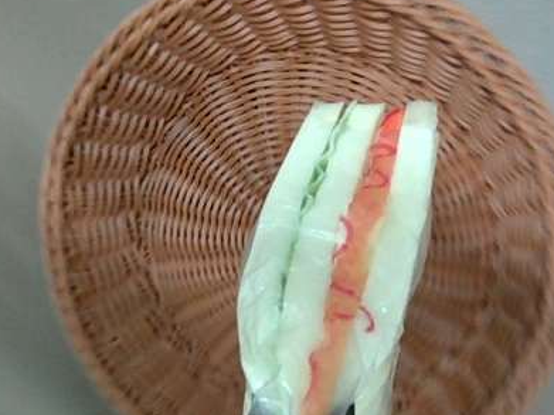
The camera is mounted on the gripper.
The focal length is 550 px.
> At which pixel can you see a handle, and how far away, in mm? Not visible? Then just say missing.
missing
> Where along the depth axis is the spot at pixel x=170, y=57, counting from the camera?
313 mm
